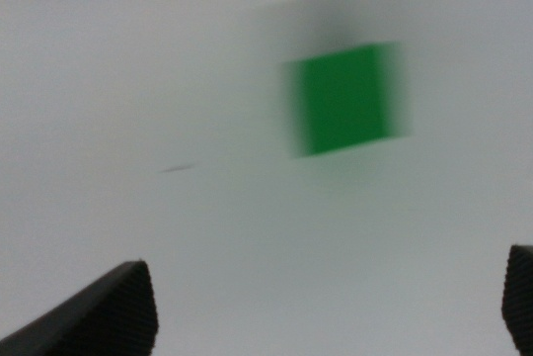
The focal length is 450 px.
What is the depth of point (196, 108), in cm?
27.2
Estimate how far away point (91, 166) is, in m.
0.27
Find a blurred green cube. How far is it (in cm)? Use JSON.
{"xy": [343, 97], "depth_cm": 22.5}
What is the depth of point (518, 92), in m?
0.29
